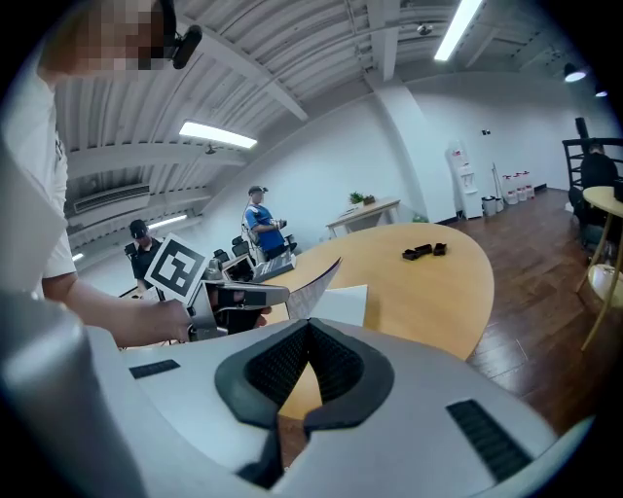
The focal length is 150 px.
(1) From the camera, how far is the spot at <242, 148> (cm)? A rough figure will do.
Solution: Along the camera's viewing axis, the spot at <242, 148> is 285cm out.
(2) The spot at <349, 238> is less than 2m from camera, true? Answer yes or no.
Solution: Yes.
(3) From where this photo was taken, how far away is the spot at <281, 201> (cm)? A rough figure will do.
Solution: The range from the camera to the spot at <281, 201> is 317cm.
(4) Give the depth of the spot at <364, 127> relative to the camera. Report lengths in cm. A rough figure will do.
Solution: From the lens, the spot at <364, 127> is about 209cm away.
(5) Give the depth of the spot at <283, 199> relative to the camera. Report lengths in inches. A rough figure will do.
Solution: The spot at <283, 199> lies at roughly 123in from the camera.
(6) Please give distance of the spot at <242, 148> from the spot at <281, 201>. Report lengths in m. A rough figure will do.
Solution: The distance of the spot at <242, 148> from the spot at <281, 201> is about 1.60m.
